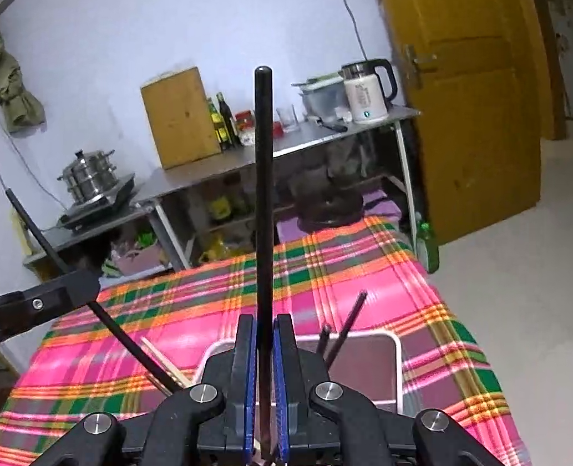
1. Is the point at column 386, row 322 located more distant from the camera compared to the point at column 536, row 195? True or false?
False
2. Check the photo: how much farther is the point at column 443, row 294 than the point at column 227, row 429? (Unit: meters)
1.28
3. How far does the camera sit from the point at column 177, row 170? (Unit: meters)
1.51
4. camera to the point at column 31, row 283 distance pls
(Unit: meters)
1.25
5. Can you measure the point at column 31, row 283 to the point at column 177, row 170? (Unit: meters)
0.89
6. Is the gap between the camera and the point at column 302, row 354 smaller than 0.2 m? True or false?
True
